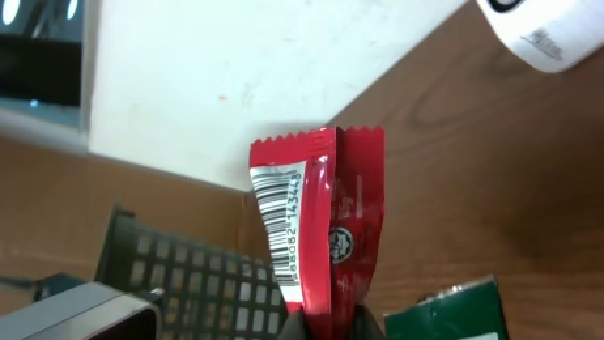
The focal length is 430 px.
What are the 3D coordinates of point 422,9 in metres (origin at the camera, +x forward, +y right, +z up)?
(0.472, 0.135, 0.178)

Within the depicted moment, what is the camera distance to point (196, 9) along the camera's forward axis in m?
0.51

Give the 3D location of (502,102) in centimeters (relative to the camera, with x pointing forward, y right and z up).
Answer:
(37.0, 17.8, 6.0)

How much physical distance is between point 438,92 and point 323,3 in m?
0.16

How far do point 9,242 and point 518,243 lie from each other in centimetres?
90.4

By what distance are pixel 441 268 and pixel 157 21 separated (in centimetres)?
43.8

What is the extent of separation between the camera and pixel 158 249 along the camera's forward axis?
51.6cm

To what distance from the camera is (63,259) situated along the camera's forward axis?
86.0 cm

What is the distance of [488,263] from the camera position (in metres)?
0.34

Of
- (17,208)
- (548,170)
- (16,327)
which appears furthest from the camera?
(17,208)

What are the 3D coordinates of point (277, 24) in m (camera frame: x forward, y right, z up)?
(0.518, -0.028, 0.174)

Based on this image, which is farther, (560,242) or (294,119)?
(294,119)

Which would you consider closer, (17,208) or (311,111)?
(311,111)

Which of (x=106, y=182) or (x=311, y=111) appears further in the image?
(x=106, y=182)

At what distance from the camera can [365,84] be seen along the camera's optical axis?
0.60 metres

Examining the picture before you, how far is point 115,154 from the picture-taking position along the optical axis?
0.92 metres

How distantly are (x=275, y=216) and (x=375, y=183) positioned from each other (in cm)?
2.4

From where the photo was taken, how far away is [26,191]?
2.871 feet

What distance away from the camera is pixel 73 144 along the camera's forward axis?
923 mm

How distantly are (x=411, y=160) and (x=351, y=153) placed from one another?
0.39 metres

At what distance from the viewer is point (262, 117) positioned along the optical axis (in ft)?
2.34

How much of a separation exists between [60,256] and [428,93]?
77.9 cm

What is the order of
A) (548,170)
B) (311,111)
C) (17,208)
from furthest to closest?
(17,208)
(311,111)
(548,170)
